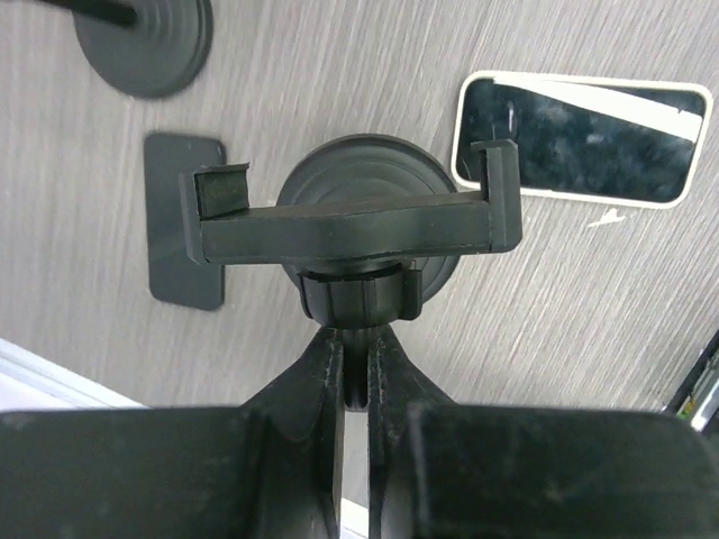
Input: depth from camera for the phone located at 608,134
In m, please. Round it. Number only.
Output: 0.31
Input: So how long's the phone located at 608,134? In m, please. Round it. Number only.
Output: 0.15
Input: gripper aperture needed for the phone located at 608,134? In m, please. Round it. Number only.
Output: 0.08
